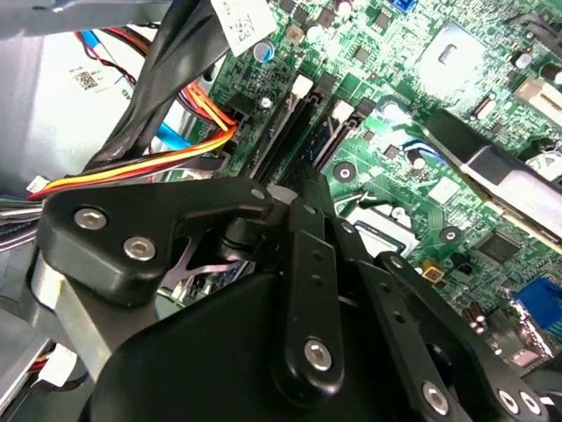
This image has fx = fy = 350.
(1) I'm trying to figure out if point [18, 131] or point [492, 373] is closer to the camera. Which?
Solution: point [492, 373]
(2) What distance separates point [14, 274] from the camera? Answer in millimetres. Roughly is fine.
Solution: 177
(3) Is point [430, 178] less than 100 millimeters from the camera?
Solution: no
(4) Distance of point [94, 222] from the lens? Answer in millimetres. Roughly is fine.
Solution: 74
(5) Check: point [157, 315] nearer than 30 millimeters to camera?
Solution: no
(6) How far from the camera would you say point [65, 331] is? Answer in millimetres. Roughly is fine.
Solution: 75
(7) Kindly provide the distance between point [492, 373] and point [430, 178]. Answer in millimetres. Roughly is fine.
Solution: 116
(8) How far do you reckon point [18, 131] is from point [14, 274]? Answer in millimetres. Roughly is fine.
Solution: 86
